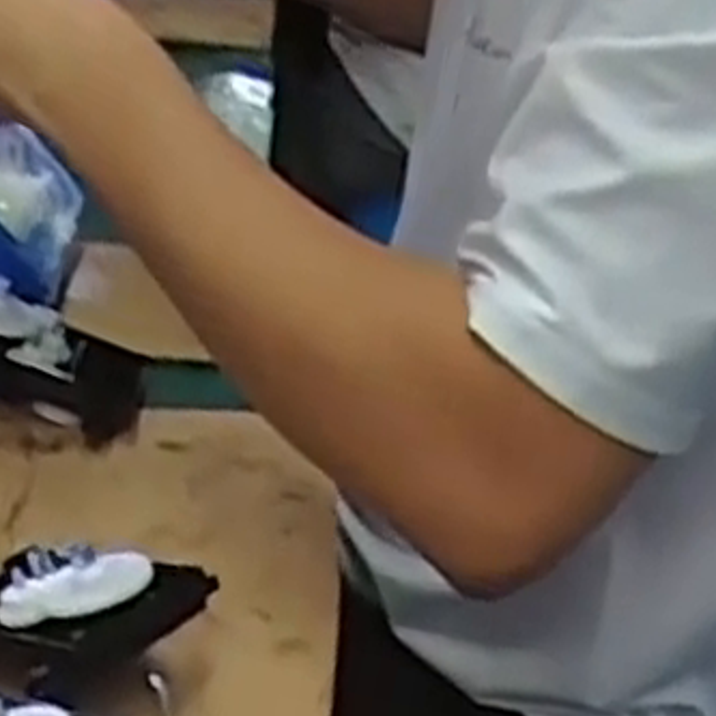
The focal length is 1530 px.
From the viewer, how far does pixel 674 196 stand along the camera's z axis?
52.1cm

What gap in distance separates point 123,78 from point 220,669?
9.17 inches

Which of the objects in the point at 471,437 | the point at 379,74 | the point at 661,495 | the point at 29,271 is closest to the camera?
the point at 471,437

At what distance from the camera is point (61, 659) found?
1.665 feet

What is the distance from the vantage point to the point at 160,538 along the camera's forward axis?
0.656 metres

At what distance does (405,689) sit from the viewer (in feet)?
2.668

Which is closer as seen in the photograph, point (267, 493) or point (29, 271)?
point (267, 493)

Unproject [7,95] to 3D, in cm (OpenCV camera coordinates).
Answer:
(-14.1, -10.5, 62.6)

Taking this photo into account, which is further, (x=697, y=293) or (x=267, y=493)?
(x=267, y=493)

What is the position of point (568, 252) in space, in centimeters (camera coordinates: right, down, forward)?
(7.1, -3.5, 52.3)

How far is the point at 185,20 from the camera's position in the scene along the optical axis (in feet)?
4.545

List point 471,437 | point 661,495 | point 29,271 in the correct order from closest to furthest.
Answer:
1. point 471,437
2. point 661,495
3. point 29,271

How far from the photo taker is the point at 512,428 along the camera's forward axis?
1.700 feet

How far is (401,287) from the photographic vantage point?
54.3cm

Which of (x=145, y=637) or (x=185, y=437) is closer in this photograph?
(x=145, y=637)

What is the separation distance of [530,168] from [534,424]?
9.0cm

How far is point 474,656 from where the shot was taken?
0.742 meters

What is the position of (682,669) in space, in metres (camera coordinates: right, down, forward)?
(0.157, 0.151, 0.734)

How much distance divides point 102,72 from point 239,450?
19.0 centimetres

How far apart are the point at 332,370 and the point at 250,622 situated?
12.1 cm

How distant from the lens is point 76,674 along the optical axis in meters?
0.510

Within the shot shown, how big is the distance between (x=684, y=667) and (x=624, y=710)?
0.036 metres

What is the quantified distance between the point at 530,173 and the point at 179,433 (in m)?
0.254
